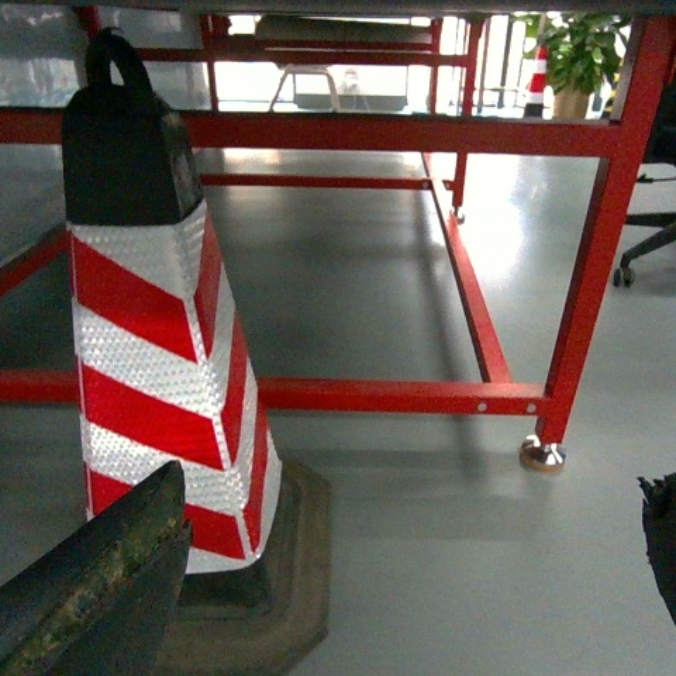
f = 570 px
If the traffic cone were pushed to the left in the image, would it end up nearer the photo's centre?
no
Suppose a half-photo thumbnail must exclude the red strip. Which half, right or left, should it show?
right
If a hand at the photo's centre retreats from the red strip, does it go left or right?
right
